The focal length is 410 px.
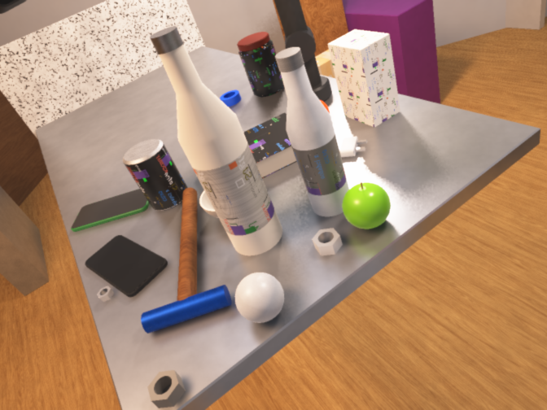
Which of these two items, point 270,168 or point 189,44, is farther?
point 189,44

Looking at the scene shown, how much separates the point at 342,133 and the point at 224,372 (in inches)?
18.77

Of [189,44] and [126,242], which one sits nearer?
[126,242]

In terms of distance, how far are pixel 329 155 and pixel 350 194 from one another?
5.7 centimetres

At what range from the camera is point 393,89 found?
2.365 feet

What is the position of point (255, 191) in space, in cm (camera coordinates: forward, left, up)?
(52.8, 2.2, 1.7)

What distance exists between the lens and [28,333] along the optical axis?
208.8 cm

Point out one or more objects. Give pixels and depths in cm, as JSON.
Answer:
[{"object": "nut", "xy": [326, 237], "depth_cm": 55.0}, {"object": "phone", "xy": [110, 210], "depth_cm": 78.9}]

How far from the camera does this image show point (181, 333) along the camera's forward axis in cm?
51.0

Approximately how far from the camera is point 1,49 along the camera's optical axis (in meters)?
1.27

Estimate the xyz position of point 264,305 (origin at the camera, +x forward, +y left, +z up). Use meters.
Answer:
(0.449, 0.009, -0.109)

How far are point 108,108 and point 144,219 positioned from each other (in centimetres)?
73.5

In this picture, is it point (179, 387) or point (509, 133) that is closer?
point (179, 387)

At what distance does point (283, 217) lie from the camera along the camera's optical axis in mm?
621

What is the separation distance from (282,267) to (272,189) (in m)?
0.18

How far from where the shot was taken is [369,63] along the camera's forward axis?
26.47 inches

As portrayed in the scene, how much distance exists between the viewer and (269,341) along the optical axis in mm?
464

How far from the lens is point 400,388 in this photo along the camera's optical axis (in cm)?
131.2
